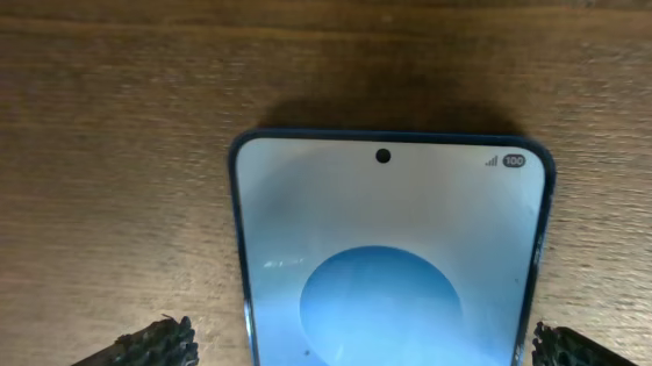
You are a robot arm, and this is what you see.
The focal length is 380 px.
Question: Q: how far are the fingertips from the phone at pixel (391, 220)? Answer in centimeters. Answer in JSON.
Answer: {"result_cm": 3.2}

